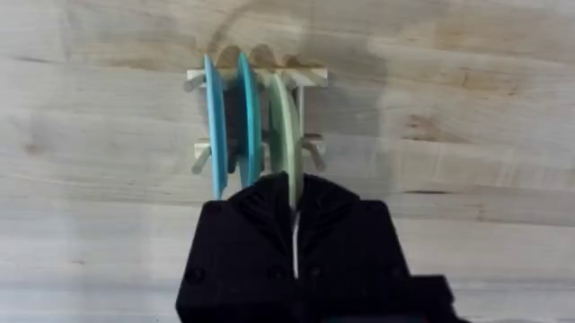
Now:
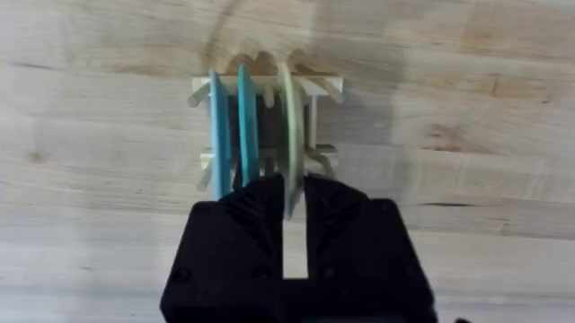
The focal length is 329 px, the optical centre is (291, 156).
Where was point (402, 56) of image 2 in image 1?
[380, 51]
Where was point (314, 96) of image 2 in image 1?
[301, 87]
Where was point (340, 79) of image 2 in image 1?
[324, 71]
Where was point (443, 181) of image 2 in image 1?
[422, 169]
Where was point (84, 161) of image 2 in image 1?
[78, 153]
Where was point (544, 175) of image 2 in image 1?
[514, 162]
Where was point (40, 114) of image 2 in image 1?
[37, 106]
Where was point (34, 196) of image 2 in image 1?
[28, 188]
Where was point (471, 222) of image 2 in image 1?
[449, 208]
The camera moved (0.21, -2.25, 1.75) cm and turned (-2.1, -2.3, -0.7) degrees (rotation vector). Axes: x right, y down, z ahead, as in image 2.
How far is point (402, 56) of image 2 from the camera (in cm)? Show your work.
Match in image 1: (380, 51)
Lens distortion: small
With the camera's turn undone = (380, 51) rotated by (2.1, 2.3, 0.7) degrees = (397, 37)
Parallax in y = 37 - 56 = -19 px
Pixels from centre = 37 - 156 = -119 px
Depth = (focal length * move down - pixels from centre * move ahead) / parallax = (329 * (-2.25) - (-119) * 1.75) / (-19) = (-740.25 - (-208.25)) / (-19) = -532 / (-19) = 28.0 cm
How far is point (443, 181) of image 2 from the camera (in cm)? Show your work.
Match in image 1: (422, 169)
Lens distortion: small
With the camera's turn undone = (422, 169) rotated by (2.1, 2.3, 0.7) degrees = (437, 159)
Parallax in y = 159 - 181 = -22 px
Pixels from centre = 159 - 156 = 3 px
Depth = (focal length * move down - pixels from centre * move ahead) / parallax = (329 * (-2.25) - 3 * 1.75) / (-22) = (-740.25 - 5.25) / (-22) = -745.5 / (-22) = 33.9 cm
